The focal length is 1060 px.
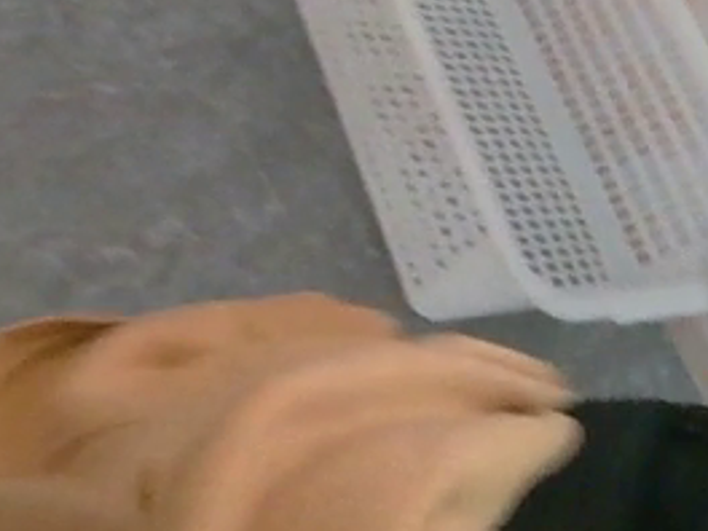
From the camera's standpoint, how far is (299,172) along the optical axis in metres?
0.574

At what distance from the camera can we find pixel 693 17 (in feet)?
2.413

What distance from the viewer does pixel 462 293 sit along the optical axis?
0.536 meters

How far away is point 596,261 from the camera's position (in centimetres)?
69.2

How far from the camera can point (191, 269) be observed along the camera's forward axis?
1.650 feet

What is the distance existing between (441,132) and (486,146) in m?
0.179

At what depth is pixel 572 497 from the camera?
29.5 cm

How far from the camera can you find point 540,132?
71.6 cm

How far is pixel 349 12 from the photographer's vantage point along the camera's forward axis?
0.567m

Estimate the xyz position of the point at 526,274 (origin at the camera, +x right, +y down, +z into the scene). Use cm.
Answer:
(7.4, 0.3, 48.1)

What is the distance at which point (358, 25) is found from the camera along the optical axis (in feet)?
1.849

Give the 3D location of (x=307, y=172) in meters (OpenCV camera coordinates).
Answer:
(-0.027, -0.051, 0.578)

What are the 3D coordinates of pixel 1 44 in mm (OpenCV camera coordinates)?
(-171, -107, 489)
